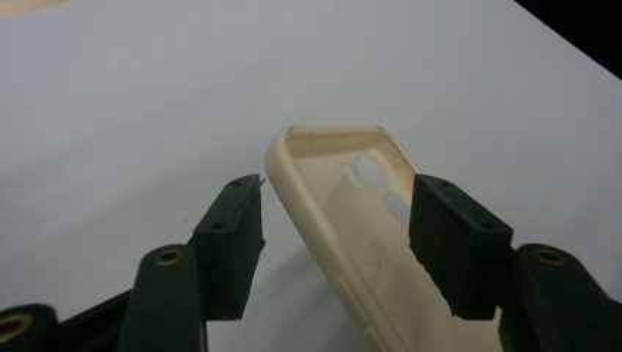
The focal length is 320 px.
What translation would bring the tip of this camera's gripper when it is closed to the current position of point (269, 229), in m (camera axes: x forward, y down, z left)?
(0.090, 0.026, 0.036)

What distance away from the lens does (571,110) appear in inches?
12.43

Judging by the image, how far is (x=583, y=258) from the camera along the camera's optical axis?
24.6 centimetres

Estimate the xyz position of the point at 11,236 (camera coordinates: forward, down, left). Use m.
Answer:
(0.171, 0.033, 0.162)

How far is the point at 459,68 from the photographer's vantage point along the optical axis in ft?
1.014

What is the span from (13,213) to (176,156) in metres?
0.090

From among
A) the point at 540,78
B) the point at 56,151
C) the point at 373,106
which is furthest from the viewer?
the point at 540,78

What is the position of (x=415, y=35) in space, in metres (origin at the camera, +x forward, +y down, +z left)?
(0.316, -0.140, -0.105)

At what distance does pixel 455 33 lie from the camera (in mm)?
330

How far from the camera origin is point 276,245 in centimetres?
20.0

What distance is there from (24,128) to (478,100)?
35.3 centimetres

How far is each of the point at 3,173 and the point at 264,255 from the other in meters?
0.159

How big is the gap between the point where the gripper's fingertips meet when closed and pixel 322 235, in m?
0.032

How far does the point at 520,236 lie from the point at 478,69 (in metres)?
0.168

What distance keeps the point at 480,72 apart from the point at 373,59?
0.368 feet

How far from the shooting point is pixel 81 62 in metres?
0.226

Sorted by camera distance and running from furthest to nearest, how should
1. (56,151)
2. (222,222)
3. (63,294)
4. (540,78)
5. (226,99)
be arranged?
(540,78), (226,99), (56,151), (63,294), (222,222)

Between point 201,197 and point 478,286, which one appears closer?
point 478,286

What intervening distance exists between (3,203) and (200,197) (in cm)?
10.4

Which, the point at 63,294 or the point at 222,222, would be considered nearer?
the point at 222,222

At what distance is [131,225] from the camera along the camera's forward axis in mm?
187

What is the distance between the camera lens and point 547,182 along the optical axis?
0.891 feet

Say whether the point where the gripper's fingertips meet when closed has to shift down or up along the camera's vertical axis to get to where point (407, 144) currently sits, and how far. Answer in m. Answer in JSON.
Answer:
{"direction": "up", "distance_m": 0.033}

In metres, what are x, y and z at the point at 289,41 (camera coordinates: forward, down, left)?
(0.279, -0.118, 0.019)

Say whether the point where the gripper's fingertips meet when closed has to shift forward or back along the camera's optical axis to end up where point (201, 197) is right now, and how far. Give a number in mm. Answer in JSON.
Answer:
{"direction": "forward", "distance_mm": 90}

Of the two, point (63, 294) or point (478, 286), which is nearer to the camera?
point (478, 286)

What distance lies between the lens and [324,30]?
29.4 centimetres
